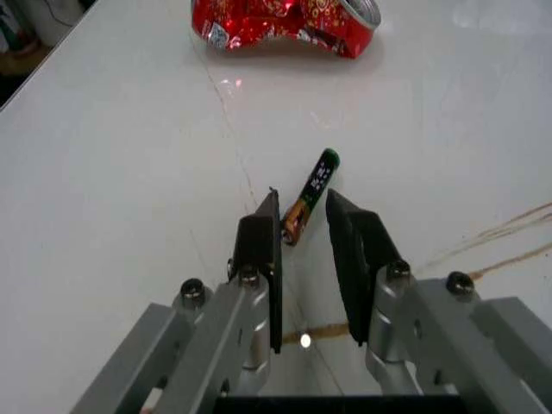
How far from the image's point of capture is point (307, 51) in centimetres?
19.6

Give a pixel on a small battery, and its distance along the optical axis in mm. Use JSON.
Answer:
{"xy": [309, 196], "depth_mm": 127}

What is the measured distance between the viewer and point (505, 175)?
0.13 m

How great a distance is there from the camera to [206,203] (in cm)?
13.8

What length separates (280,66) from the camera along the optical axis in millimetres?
190

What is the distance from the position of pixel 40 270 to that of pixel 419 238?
0.17 metres

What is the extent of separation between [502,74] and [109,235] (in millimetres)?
226

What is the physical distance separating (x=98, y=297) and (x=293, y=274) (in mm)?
84

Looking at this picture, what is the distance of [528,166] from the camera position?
0.13 metres

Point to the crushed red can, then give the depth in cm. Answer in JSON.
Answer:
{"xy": [285, 24], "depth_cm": 18.3}

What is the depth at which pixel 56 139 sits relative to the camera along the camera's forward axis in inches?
6.97

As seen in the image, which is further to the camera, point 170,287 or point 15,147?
point 15,147

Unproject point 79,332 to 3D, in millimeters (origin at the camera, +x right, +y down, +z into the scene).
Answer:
(-79, 39, 112)

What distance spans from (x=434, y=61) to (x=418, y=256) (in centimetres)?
11.3

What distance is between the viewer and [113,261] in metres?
0.13

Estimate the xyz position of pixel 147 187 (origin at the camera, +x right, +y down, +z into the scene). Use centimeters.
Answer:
(-6.7, -0.7, 14.7)

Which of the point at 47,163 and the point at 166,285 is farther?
the point at 47,163

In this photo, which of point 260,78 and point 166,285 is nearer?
point 166,285

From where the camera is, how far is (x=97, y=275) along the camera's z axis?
0.407 feet
